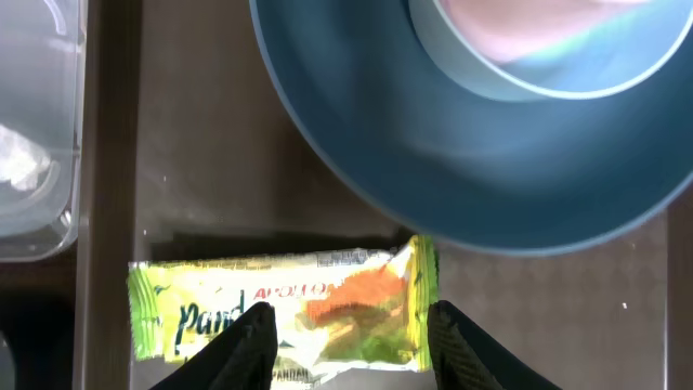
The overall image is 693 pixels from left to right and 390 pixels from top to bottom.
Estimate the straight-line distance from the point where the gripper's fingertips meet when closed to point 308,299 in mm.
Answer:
64

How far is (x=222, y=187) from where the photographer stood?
164 millimetres

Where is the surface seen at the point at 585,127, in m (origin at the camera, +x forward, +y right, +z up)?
(0.170, 0.115, 0.033)

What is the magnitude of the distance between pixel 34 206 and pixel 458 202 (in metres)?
0.178

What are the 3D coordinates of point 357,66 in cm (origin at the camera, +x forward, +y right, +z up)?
(16.6, 0.4, 6.1)

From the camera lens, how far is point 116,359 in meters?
0.155

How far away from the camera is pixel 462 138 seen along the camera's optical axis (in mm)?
175

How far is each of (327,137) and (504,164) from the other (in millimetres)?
95

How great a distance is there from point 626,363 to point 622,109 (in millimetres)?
135

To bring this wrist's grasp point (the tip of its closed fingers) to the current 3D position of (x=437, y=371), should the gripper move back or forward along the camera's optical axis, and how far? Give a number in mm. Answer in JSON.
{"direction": "back", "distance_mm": 22}

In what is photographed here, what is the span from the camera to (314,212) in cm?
16.9

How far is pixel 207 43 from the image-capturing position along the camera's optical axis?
0.535ft

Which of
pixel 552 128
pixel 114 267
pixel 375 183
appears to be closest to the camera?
pixel 375 183

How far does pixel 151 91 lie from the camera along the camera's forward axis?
0.524 feet

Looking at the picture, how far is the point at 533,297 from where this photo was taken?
7.20 inches

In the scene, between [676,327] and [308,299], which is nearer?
[308,299]

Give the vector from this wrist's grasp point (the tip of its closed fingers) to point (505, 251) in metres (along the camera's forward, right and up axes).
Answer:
(0.030, 0.057, 0.014)

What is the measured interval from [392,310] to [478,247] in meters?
0.053

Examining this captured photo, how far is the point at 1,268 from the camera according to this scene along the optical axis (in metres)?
0.150

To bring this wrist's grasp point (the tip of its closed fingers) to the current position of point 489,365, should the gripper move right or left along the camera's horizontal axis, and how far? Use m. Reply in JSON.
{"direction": "right", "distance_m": 0.026}

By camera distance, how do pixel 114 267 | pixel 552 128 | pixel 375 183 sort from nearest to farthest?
1. pixel 375 183
2. pixel 114 267
3. pixel 552 128

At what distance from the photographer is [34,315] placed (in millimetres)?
151

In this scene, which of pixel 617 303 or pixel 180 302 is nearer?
pixel 180 302

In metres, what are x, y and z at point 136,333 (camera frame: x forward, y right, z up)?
(0.144, -0.088, -0.057)

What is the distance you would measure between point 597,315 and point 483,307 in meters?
0.065

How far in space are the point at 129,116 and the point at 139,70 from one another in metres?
0.022

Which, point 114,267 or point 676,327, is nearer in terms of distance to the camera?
point 114,267
